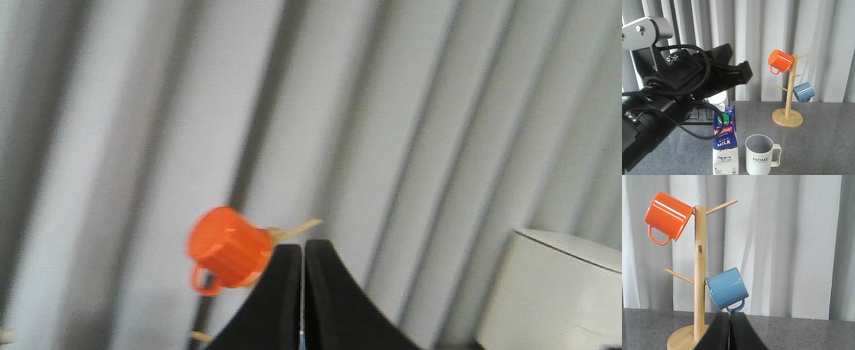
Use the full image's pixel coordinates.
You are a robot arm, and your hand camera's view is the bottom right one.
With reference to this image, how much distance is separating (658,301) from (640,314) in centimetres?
6.6

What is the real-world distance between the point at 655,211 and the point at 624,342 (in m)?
0.292

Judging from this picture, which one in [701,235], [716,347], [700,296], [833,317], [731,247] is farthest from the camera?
[833,317]

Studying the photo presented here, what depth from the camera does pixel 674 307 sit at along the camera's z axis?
0.721 m

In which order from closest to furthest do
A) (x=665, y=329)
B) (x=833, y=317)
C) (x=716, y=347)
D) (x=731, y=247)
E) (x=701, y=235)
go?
(x=716, y=347) → (x=701, y=235) → (x=665, y=329) → (x=731, y=247) → (x=833, y=317)

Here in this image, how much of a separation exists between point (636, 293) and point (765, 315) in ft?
1.152

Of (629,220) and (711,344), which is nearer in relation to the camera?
(711,344)

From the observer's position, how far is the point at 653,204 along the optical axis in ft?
1.476

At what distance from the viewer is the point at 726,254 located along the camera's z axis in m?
0.664

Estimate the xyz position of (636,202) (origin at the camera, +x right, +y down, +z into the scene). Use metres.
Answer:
(-0.240, -0.141, 0.622)

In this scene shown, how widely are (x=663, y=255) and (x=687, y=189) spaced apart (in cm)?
19.8

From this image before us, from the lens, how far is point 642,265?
68.3 centimetres

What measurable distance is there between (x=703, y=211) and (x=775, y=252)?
250 millimetres

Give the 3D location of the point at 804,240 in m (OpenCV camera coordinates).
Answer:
(0.157, -0.053, 0.643)

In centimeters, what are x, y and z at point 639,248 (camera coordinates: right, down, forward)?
(-24.8, -3.5, 65.9)

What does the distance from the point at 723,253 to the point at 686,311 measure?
0.186 metres

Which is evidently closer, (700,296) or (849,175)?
(700,296)

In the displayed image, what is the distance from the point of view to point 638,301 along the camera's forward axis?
70.5cm

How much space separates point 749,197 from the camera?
23.83 inches

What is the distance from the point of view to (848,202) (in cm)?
63.1

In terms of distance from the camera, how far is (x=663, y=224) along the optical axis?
46.1 centimetres

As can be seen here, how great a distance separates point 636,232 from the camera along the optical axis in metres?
0.639

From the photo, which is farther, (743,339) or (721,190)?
(721,190)
